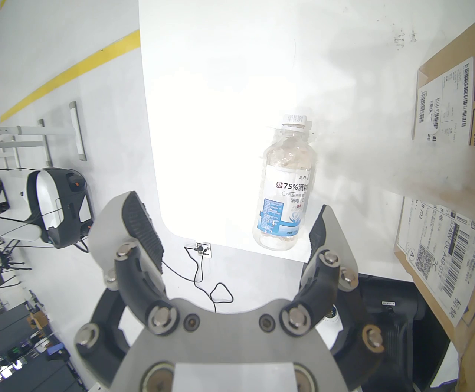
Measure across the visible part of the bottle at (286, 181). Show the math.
Physical span: about 17.7 cm
Opposite edges: (276, 251), (296, 115)
Span in pixels = sqrt((296 - 276)^2 + (251 - 115)^2) = 137 px
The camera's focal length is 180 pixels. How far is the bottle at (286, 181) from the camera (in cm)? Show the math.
Depth = focal length * physical span / span in pixels = 180 * 17.7 / 137 = 23.3 cm
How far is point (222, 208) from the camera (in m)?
0.334
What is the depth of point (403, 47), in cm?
17.9
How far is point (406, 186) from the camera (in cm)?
21.5
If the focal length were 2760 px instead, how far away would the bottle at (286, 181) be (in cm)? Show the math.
Depth = focal length * physical span / span in pixels = 2760 * 17.7 / 137 = 356.6 cm
